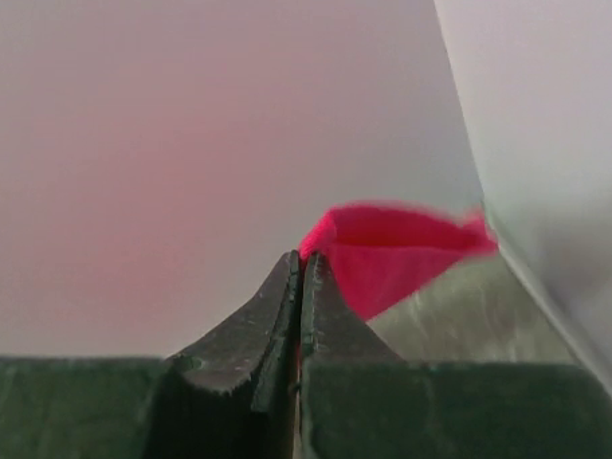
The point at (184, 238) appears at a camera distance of 27.8 inches.
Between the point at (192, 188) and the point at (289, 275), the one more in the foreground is the point at (289, 275).
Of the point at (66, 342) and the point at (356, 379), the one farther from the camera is the point at (66, 342).
